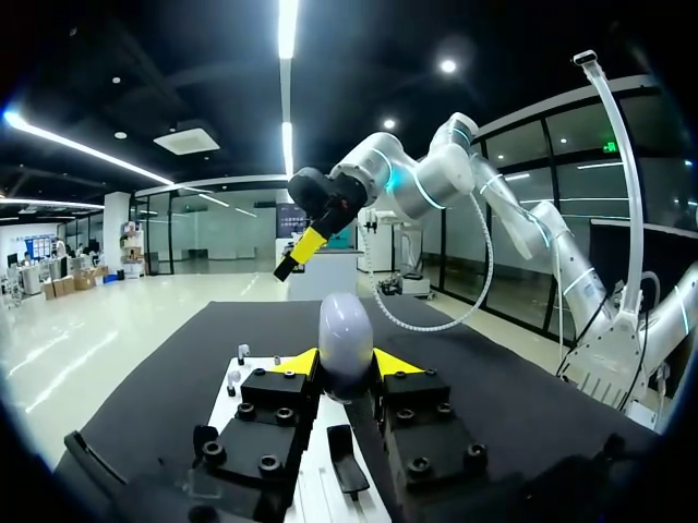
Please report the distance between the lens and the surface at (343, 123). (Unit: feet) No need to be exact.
10
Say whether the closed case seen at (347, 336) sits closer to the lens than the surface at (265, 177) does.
Yes.
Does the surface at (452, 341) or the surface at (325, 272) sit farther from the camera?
surface at (325, 272)
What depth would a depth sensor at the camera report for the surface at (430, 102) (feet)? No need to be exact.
8
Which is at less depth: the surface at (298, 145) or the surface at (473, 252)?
surface at (473, 252)
